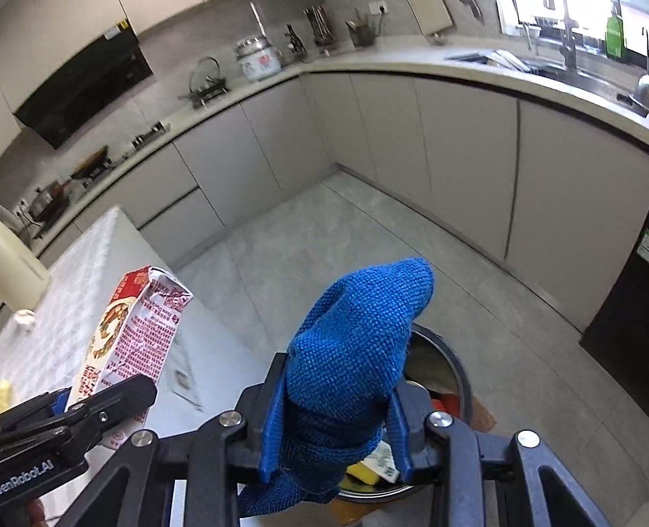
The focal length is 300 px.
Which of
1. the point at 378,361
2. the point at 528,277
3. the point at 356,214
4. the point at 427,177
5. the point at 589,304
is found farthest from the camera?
the point at 356,214

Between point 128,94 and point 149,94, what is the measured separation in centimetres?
16.3

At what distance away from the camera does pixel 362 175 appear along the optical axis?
1.853 m

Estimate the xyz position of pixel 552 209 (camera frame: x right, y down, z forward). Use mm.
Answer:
(701, -181, 718)

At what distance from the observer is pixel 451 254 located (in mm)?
1303

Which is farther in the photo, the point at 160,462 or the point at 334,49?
the point at 334,49

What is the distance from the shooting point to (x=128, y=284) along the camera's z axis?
165mm

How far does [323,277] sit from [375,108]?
0.852 meters

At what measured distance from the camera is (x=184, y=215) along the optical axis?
173.7 centimetres

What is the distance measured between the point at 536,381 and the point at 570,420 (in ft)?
0.687

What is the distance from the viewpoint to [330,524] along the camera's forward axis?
499 mm

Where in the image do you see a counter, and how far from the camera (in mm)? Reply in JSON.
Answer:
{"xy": [476, 75], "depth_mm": 674}

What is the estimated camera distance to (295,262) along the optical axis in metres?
1.591

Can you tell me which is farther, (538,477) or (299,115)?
(299,115)

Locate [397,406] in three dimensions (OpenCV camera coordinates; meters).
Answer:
(0.023, 0.044, 0.084)

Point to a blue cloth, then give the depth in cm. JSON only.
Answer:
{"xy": [354, 354], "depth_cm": 8.8}

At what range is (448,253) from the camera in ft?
4.309

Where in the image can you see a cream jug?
[2, 256]

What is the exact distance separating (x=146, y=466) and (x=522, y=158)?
1009 mm

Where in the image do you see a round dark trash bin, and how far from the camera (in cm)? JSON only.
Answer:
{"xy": [452, 378], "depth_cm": 33.2}

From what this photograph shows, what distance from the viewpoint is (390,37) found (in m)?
1.454
